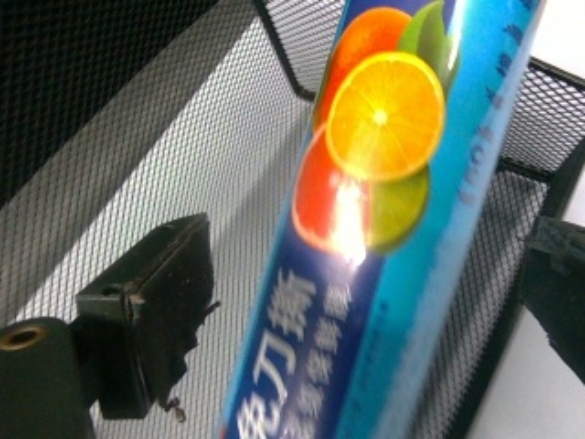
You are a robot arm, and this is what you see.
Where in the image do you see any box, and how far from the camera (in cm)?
379,183, 10 cm
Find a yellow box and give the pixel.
I can't tell, because I don't see any yellow box.
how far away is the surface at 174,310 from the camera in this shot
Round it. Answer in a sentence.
In camera coordinates, the surface at 174,310 has a depth of 8 cm.
